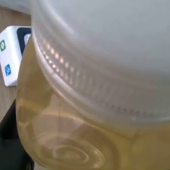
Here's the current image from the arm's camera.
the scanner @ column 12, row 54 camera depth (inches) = 12.6
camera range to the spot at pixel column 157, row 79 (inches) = 2.2
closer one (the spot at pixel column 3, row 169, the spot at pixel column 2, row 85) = spot at pixel column 3, row 169
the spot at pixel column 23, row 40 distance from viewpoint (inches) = 12.8
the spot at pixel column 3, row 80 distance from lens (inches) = 13.6
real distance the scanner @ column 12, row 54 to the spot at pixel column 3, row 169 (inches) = 11.0
